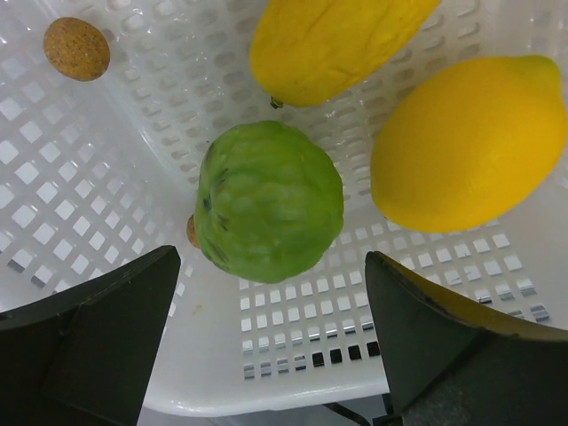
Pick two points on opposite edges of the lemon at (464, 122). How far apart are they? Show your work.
Physical span ≈ 6.9 cm
Opposite edges: (455, 64), (480, 225)
Span in the image = √((480 − 455)² + (225 − 64)²) = 163 px
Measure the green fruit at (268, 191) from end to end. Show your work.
Physical span ≈ 7.3 cm
Opposite edges: (268, 121), (268, 283)
Span in the image = 283 − 121 = 162 px
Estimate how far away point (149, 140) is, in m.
0.191
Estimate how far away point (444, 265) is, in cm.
20.1
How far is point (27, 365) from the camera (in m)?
0.064
